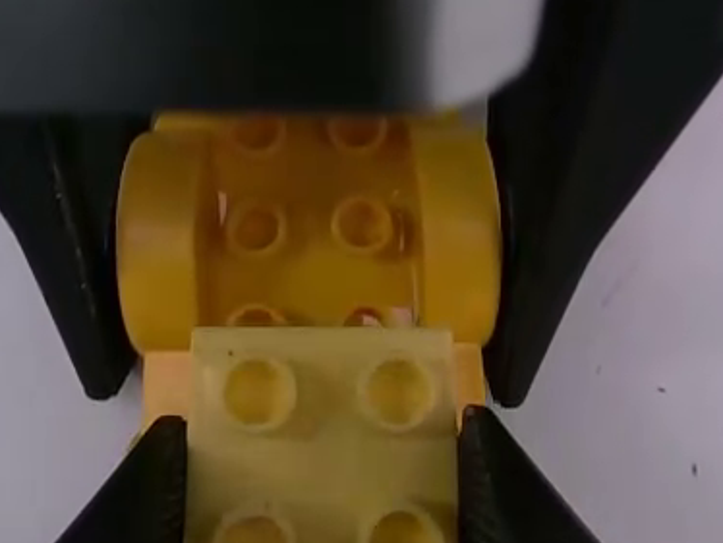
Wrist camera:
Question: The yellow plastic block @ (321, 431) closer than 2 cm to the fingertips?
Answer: Yep

